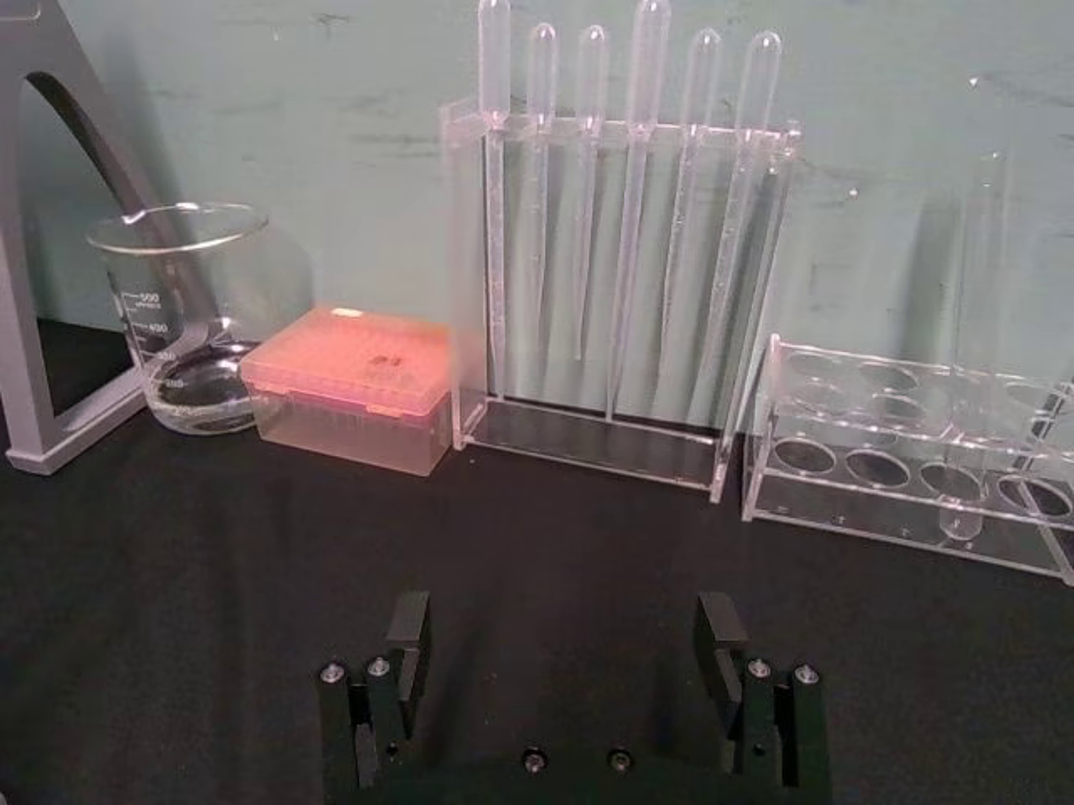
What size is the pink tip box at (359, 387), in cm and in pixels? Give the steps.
Actual span ≈ 11.9 cm
Endpoints: (242, 367), (450, 403)
Span in pixels = √((450 − 242)² + (403 − 367)²) = 211 px
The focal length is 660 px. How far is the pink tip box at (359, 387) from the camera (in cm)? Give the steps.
Depth = focal length × actual span ÷ span in pixels = 660 × 11.9 ÷ 211 = 37.2 cm
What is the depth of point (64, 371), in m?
0.455
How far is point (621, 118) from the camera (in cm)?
33.1
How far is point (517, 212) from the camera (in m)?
0.370
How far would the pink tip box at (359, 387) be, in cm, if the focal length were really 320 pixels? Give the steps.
Depth = focal length × actual span ÷ span in pixels = 320 × 11.9 ÷ 211 = 18.0 cm
